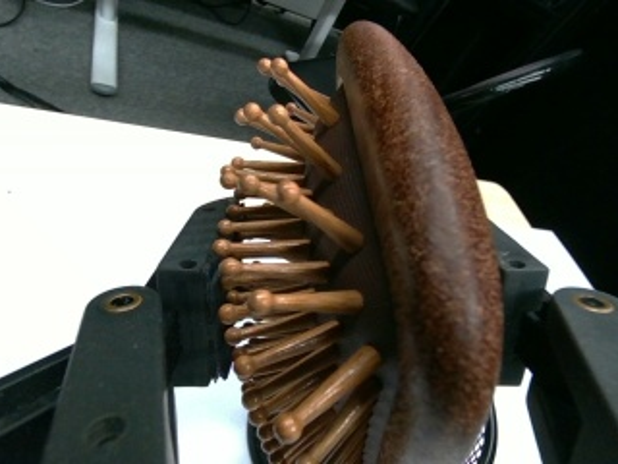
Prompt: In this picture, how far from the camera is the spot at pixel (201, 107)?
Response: 139.6 cm

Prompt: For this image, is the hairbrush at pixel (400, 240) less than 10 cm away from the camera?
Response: Yes

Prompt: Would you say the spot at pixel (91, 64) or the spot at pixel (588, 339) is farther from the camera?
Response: The spot at pixel (91, 64)

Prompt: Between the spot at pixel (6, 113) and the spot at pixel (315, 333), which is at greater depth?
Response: The spot at pixel (6, 113)

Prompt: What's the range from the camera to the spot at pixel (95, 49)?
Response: 126.4 cm

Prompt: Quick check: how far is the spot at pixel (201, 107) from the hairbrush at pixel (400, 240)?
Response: 144.6 cm

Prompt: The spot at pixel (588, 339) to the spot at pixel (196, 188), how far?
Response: 31.6 cm

